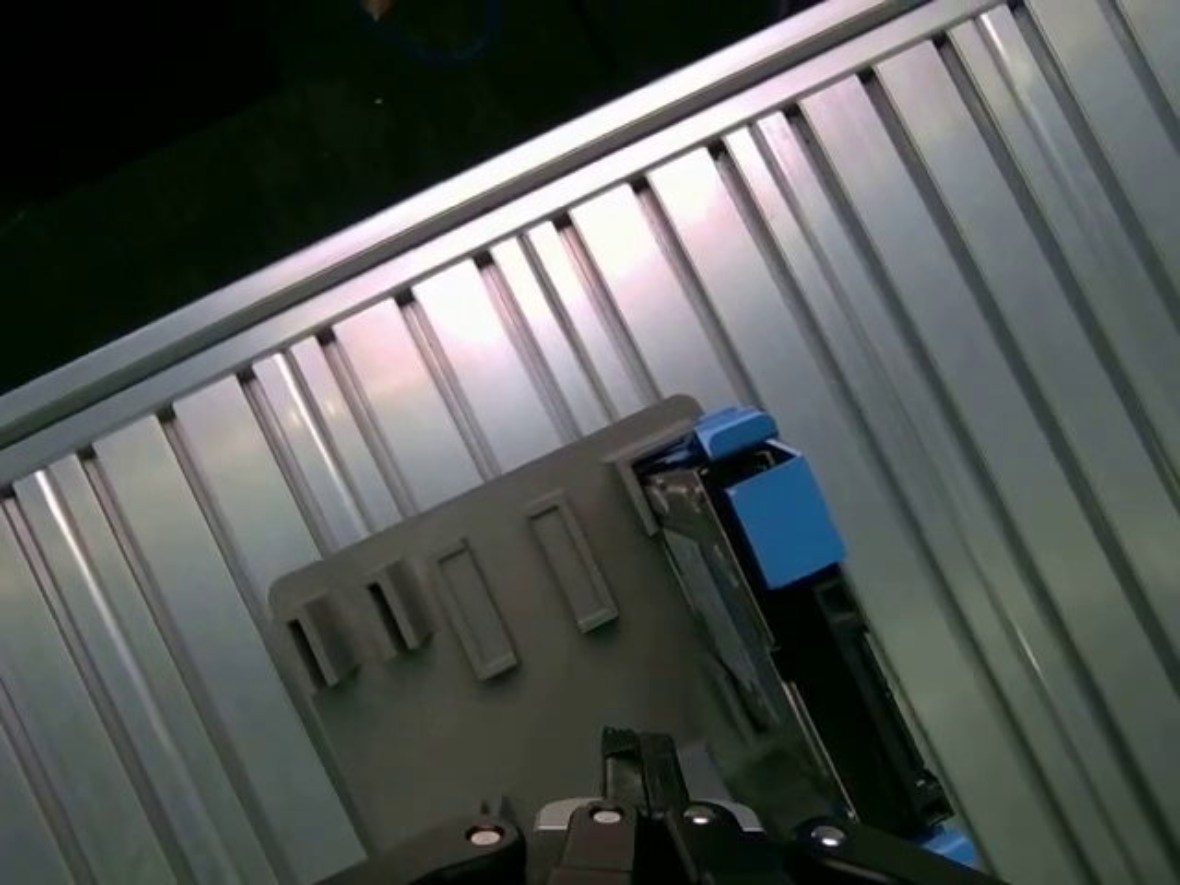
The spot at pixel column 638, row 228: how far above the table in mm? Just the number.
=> 0
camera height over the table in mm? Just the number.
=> 327
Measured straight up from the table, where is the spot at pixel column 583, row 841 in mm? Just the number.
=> 223
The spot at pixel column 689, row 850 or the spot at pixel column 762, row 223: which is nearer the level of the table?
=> spot at pixel column 762, row 223
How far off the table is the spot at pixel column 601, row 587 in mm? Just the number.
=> 17
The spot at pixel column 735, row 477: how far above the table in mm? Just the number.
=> 153
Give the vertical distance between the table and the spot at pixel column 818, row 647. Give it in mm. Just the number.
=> 154
